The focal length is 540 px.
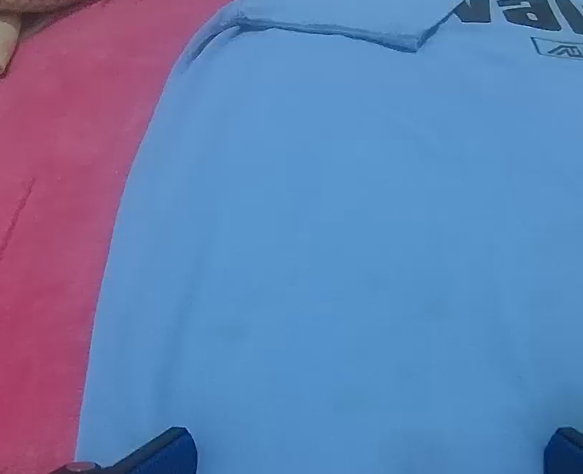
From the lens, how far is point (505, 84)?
0.797ft

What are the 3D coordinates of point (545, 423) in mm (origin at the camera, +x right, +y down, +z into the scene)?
(70, 51, 131)

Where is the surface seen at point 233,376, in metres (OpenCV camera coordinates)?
(-0.018, 0.041, 0.156)

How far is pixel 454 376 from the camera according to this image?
0.145 metres

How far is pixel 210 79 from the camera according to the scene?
0.268 m

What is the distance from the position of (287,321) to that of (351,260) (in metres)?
0.031

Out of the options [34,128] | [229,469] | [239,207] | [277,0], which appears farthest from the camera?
[277,0]

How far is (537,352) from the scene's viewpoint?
0.146 meters

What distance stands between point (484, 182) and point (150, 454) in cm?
15.2

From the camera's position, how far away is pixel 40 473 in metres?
0.143

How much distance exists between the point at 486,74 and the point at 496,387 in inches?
6.72

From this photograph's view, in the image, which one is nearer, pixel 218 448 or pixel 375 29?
pixel 218 448

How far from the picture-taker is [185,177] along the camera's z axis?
8.50 inches

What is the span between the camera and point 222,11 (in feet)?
1.002

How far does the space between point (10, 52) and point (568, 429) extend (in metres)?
0.420

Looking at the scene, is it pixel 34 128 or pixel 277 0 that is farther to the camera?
pixel 277 0

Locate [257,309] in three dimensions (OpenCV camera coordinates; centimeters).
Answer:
(-1.1, 2.3, 17.1)

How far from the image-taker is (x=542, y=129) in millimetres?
216

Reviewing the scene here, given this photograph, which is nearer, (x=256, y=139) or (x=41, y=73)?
(x=256, y=139)

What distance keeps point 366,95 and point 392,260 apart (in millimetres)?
100

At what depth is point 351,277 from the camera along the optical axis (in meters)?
0.174

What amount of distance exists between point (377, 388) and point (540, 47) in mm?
223

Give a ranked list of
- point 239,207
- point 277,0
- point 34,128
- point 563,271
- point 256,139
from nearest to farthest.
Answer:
point 563,271 < point 239,207 < point 256,139 < point 34,128 < point 277,0
